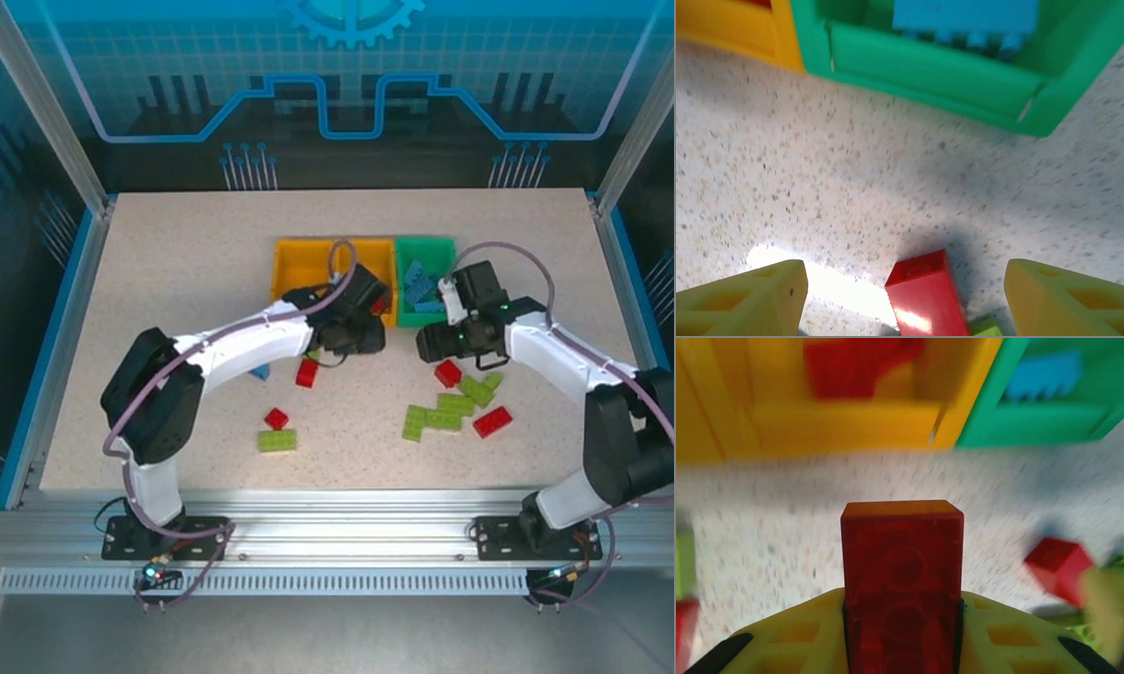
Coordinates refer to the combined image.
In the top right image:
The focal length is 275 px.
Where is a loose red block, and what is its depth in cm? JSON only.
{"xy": [926, 298], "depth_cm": 12.8}
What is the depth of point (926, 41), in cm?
13.3
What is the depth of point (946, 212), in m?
0.159
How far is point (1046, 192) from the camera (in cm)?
15.1
